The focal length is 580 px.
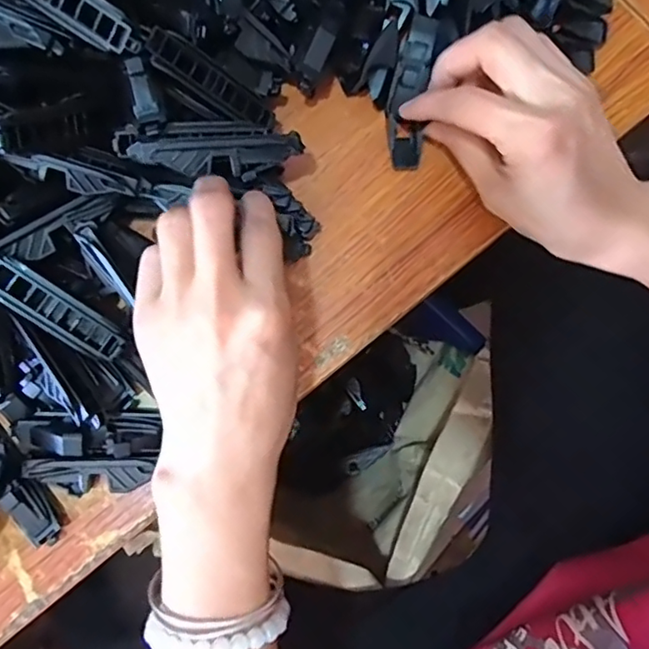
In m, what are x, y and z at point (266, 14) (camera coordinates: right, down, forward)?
(-0.030, -0.161, 0.292)

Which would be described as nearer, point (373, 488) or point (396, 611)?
point (396, 611)

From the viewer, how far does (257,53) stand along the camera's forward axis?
301mm

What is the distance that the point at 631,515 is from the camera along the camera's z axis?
0.488 meters

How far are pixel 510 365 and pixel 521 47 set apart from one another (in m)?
0.303

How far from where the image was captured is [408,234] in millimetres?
324

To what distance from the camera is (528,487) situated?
20.09 inches

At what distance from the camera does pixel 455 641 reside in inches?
18.55

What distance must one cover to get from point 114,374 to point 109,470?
0.048 m

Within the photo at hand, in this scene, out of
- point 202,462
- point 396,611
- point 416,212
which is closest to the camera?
point 202,462

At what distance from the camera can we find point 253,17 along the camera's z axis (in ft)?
0.958

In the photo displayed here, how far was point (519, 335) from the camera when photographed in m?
0.504

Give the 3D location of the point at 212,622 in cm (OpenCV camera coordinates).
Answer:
(-4.7, 12.3, 24.3)

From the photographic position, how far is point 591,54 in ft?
1.090

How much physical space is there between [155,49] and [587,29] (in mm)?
240

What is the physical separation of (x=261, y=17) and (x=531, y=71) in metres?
0.137

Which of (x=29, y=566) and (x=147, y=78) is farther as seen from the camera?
(x=29, y=566)

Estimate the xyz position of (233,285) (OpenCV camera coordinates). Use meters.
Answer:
(-0.036, -0.016, 0.227)

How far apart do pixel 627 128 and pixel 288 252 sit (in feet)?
0.671

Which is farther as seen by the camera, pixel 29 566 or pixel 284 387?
pixel 29 566

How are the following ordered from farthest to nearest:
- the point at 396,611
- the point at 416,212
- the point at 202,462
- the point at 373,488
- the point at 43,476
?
the point at 373,488 > the point at 396,611 > the point at 416,212 > the point at 43,476 > the point at 202,462

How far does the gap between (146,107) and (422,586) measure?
415 millimetres

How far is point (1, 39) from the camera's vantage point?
0.811 ft
